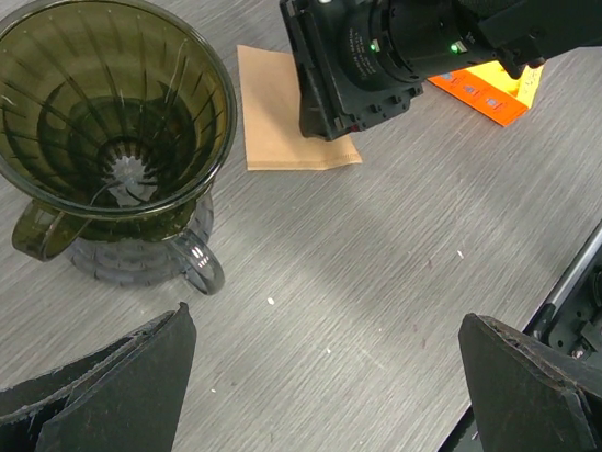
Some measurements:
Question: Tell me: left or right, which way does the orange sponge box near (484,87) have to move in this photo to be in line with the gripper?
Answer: left

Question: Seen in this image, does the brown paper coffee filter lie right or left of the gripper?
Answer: left

